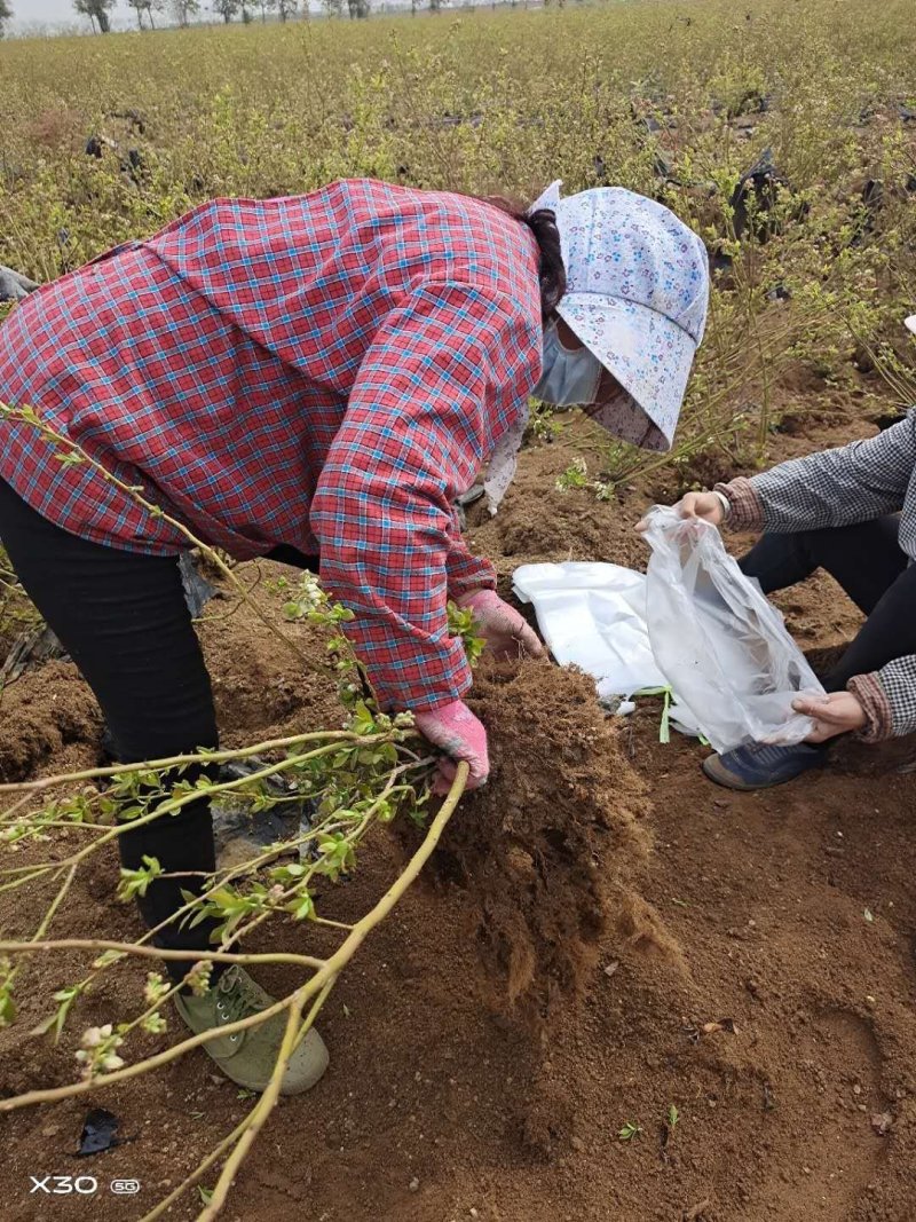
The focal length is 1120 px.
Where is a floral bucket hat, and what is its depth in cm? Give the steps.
Position in the image: (634, 304)
Edges: (607, 188), (665, 448)
Span in pixels = √((665 - 607)² + (448 - 188)²) = 266 px
Actual span ≈ 31.7 cm
Depth = focal length · actual span / span in pixels = 1120 · 31.7 / 266 = 133.5 cm
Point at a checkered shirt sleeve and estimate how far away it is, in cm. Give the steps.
Position in the image: (417, 480)
Edges: (380, 696), (453, 283)
Span in pixels = √((453 - 380)² + (696 - 283)²) = 419 px
Actual span ≈ 43.9 cm
Depth = focal length · actual span / span in pixels = 1120 · 43.9 / 419 = 117.3 cm
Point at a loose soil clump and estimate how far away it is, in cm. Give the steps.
Position in the image: (545, 835)
Edges: (537, 1018), (552, 667)
Span in pixels = √((552 - 537)² + (1018 - 667)²) = 351 px
Actual span ≈ 44.9 cm
Depth = focal length · actual span / span in pixels = 1120 · 44.9 / 351 = 143.3 cm
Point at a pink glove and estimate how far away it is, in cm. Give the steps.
Position in the image: (456, 743)
Edges: (442, 706), (471, 788)
Span in pixels = √((471 - 442)² + (788 - 706)²) = 87 px
Actual span ≈ 10.0 cm
Depth = focal length · actual span / span in pixels = 1120 · 10.0 / 87 = 128.7 cm
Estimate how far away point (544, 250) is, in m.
1.330
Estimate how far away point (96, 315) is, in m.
1.259
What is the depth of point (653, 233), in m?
1.340
